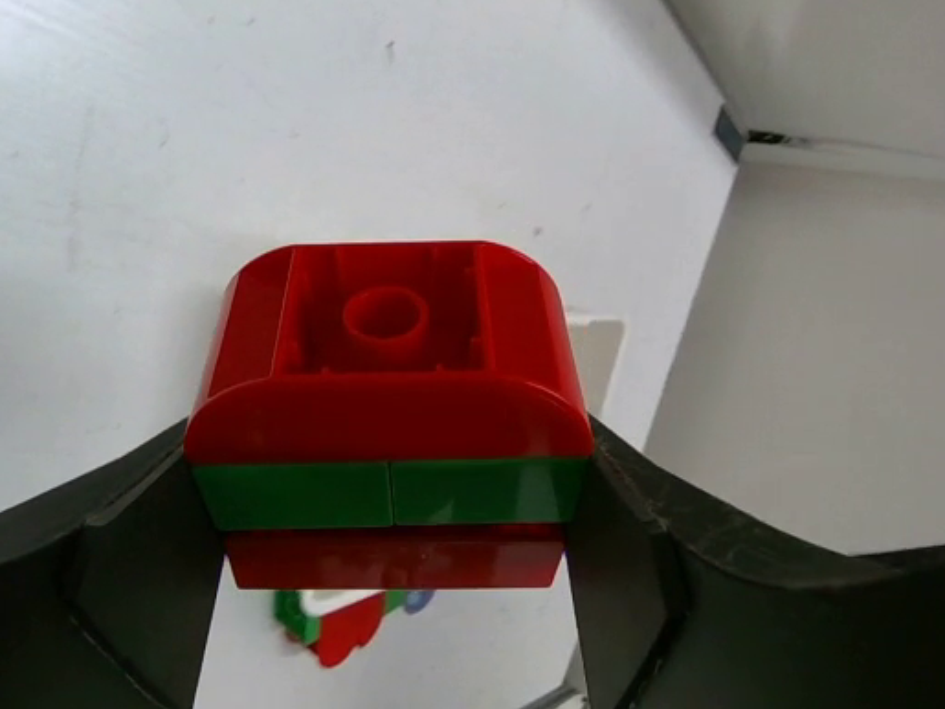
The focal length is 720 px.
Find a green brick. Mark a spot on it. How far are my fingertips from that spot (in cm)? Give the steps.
Where the fingertips would meet: at (397, 422), depth ≈ 14.9 cm
Green brick: at (533, 489), depth ≈ 11.6 cm
Forward = object depth - fingertip depth = 11.6 - 14.9 = -3.3 cm
Right of the fingertips ≈ 2.3 cm
Down from the fingertips ≈ 0.7 cm
Distance = √(forward² + right² + down²) = √((-3.3)² + 2.3² + 0.7²) = 4.1 cm
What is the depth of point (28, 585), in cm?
7.0
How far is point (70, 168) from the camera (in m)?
0.275
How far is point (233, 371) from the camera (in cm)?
10.6
